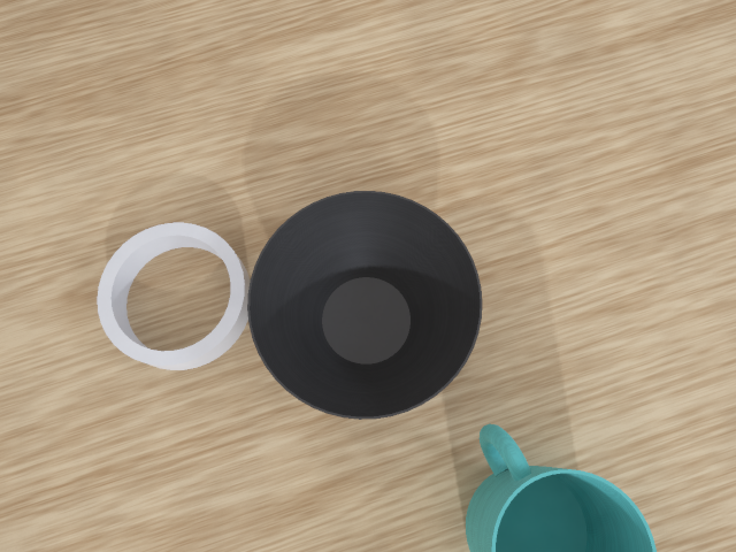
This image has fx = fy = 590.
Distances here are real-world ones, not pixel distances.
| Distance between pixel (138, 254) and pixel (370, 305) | 16 cm |
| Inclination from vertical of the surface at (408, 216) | 27° |
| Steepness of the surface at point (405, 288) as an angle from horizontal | 52° |
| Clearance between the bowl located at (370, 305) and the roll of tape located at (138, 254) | 3 cm |
